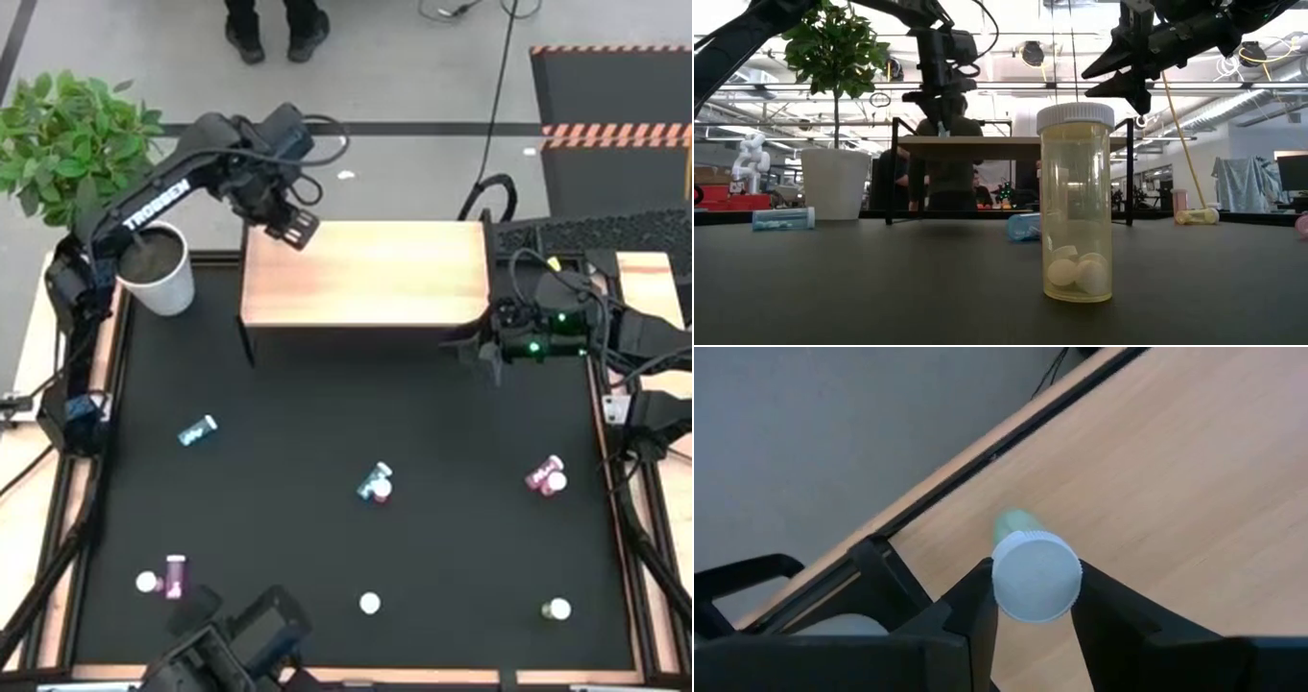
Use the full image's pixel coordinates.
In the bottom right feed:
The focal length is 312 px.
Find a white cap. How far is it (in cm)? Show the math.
Pixel: (1029, 577)
Edge pixels: (1036, 531), (1036, 622)
Size in the image = 622 - 531 = 91 px
Physical size ≈ 2.5 cm
Depth = focal length · physical size / size in the image = 312 · 2.5 / 91 = 8.6 cm
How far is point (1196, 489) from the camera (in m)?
0.14
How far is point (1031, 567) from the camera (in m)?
0.08
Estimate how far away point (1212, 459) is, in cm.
14.4
